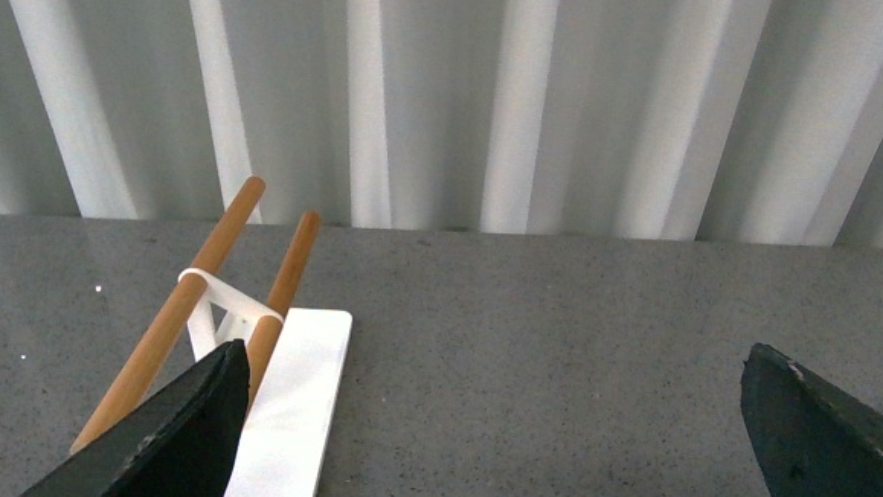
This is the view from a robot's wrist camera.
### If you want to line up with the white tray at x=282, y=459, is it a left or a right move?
left

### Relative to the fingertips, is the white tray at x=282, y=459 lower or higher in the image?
lower

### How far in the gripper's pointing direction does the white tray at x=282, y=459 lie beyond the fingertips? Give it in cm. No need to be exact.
about 20 centimeters

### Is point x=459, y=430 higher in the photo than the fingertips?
no

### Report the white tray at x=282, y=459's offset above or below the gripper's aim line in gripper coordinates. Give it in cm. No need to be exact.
26 centimeters down

